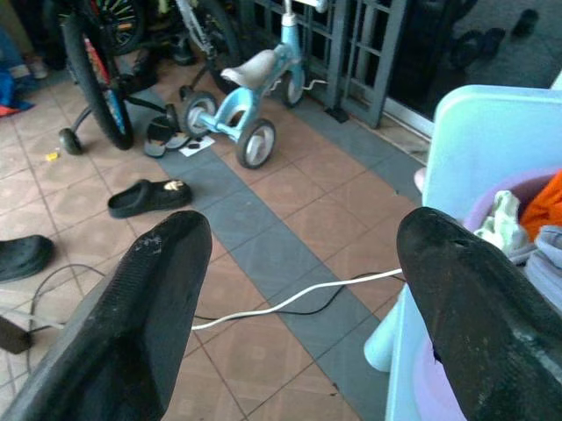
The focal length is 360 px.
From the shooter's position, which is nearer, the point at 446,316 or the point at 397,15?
the point at 446,316

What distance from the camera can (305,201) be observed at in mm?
1111

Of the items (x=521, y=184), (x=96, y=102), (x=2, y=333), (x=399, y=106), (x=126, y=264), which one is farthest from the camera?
(x=399, y=106)

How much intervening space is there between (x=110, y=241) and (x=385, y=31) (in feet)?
3.531

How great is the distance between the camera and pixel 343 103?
135.7cm

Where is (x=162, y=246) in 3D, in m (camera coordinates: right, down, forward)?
(-0.025, 0.007, 0.074)

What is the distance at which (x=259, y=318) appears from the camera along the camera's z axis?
2.905 ft

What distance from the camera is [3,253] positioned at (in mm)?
951

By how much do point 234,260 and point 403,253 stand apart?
0.915m

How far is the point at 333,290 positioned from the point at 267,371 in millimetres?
259

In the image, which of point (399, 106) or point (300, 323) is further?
point (399, 106)

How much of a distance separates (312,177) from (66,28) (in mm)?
835

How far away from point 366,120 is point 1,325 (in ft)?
3.999

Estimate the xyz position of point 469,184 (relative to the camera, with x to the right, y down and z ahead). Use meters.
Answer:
(0.221, -0.031, 0.418)

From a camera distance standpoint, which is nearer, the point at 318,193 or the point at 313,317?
the point at 313,317

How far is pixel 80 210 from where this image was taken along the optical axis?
3.637ft

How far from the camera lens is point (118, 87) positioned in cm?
116.8

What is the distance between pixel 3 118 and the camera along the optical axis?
139.5 centimetres

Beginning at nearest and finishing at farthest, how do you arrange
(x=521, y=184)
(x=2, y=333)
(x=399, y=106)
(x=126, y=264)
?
(x=126, y=264)
(x=521, y=184)
(x=2, y=333)
(x=399, y=106)

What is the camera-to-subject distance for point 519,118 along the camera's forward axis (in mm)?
357

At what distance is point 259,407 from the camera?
763 mm

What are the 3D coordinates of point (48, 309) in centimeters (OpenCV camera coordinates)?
(-60.4, 25.5, 91.2)

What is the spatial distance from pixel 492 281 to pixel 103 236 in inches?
44.88
